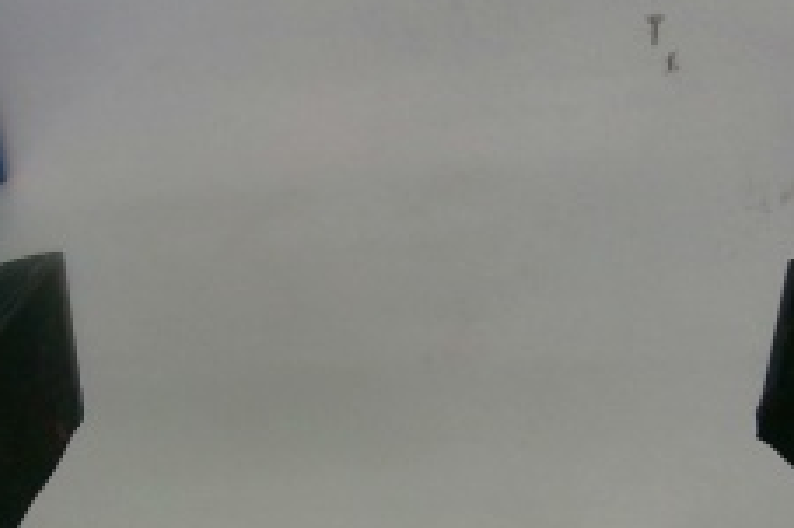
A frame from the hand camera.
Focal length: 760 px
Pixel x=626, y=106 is 0 mm above the table.
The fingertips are 96 mm off the table.
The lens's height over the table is 205 mm.
